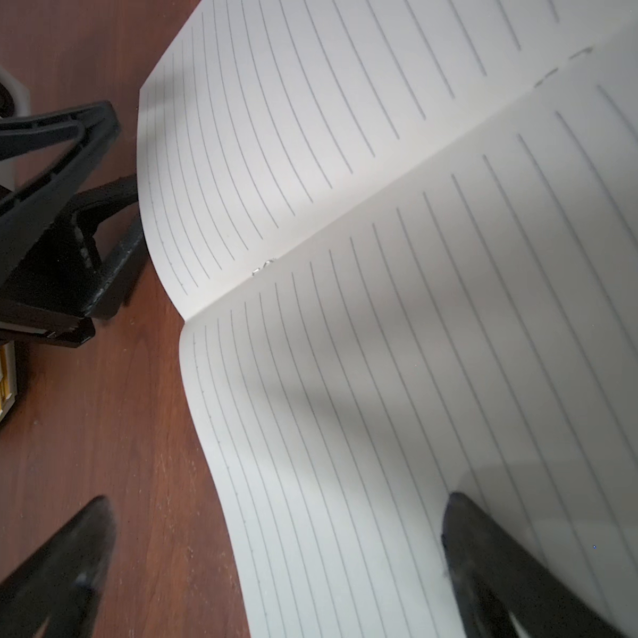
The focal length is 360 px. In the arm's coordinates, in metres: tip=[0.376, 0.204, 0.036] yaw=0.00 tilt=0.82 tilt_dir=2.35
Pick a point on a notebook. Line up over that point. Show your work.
Notebook: at (477, 220)
Going straight down, the gripper lands at: (333, 489)
Offset right in the picture ≈ 0.045 m
Offset up in the picture ≈ 0.072 m
Picture right, in the arm's axes = (cos(yaw), sin(yaw)) = (cos(0.00), sin(0.00)) = (1.000, 0.000)
Picture up, in the arm's axes = (-sin(yaw), cos(yaw)) = (0.000, 1.000)
Move = offset right × picture right + offset up × picture up = 0.045 × (1.000, 0.000) + 0.072 × (0.000, 1.000) = (0.045, 0.072) m
Target = tip + move = (0.376, 0.204) + (0.045, 0.072) = (0.421, 0.276) m
Distance to move = √(0.045² + 0.072²) = 0.085 m
Lined up before the move (within 0.02 m)? 0.085 ≥ 0.02, so no
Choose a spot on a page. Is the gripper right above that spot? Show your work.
Page: at (300, 100)
Going straight down, the gripper lands at: (333, 489)
Offset right in the picture ≈ -0.008 m
Offset up in the picture ≈ 0.122 m
Picture right, in the arm's axes = (cos(yaw), sin(yaw)) = (cos(0.00), sin(0.00)) = (1.000, 0.000)
Picture up, in the arm's axes = (-sin(yaw), cos(yaw)) = (0.000, 1.000)
Move = offset right × picture right + offset up × picture up = -0.008 × (1.000, 0.000) + 0.122 × (0.000, 1.000) = (-0.008, 0.122) m
Target = tip + move = (0.376, 0.204) + (-0.008, 0.122) = (0.368, 0.326) m
Distance to move = √((-0.008)² + 0.122²) = 0.122 m
Lined up (within 0.02 m)? 0.122 ≥ 0.02, so no
